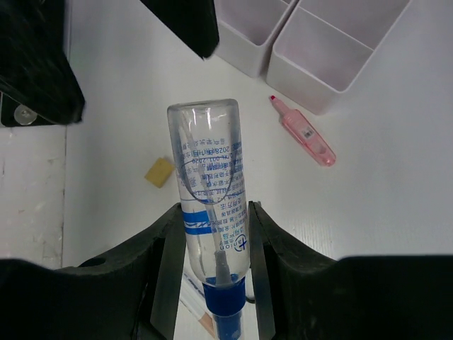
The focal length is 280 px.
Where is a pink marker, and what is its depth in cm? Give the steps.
Pixel: (304, 132)
Edge pixels: (271, 95), (331, 165)
Span in pixels = √((331 - 271)² + (165 - 95)²) = 92 px
Physical span ≈ 11.7 cm
Depth = focal length × physical span / span in pixels = 280 × 11.7 / 92 = 35.6 cm
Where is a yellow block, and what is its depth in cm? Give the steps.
Pixel: (160, 172)
Edge pixels: (152, 183), (167, 161)
Span in pixels = √((167 - 152)² + (183 - 161)²) = 27 px
Physical span ≈ 3.1 cm
Depth = focal length × physical span / span in pixels = 280 × 3.1 / 27 = 32.1 cm
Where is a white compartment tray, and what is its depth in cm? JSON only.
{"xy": [311, 42], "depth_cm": 32.2}
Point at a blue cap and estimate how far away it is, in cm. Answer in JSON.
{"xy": [225, 299], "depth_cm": 13.7}
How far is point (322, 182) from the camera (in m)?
0.348
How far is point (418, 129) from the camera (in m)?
0.361
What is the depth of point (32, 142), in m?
0.356
